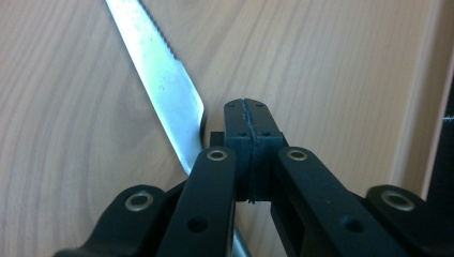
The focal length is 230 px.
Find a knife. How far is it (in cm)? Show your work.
Location: (165, 80)
Edges: (145, 88), (185, 68)
Span in the image = √((185 − 145)² + (88 − 68)²) = 45 px
Physical span ≈ 2.1 cm
Distance = focal length × physical span / span in the image = 230 × 2.1 / 45 = 10.7 cm
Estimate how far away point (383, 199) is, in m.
0.06
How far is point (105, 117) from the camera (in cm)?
10.9
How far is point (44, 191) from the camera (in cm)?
10.3
